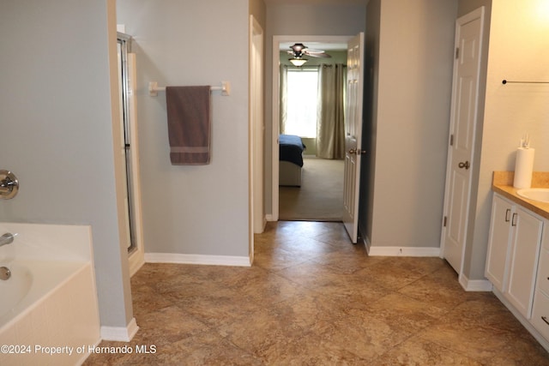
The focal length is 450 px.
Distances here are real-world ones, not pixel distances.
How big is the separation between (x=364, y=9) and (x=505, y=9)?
6.62ft

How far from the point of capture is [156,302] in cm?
312

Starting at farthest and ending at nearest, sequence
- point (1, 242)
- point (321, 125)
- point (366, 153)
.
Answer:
point (321, 125)
point (366, 153)
point (1, 242)

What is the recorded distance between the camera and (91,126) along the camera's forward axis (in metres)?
2.43

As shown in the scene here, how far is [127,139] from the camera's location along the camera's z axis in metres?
3.62

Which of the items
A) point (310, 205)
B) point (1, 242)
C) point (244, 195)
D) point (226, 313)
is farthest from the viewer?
point (310, 205)

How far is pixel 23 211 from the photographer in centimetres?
253

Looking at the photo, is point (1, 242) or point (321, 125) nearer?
point (1, 242)

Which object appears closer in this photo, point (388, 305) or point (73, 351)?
point (73, 351)

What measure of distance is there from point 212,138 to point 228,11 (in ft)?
3.25

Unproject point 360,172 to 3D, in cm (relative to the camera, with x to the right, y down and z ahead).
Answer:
(89, -11, 467)

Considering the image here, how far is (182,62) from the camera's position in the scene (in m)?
3.57

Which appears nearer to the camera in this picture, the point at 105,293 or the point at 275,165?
the point at 105,293

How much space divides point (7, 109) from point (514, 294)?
3.19 meters

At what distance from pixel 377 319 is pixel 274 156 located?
2513 millimetres

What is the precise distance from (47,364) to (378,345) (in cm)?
174

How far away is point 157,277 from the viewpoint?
355 centimetres

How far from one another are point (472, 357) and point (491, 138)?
1.47m

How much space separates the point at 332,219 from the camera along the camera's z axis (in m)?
5.25

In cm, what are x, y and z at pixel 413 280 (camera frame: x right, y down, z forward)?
(109, 77, 353)

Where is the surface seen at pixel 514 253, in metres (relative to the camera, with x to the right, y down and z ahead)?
(1.51, 0.44, 2.85)

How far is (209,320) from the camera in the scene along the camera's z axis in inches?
114

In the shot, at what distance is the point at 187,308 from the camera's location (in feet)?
9.99
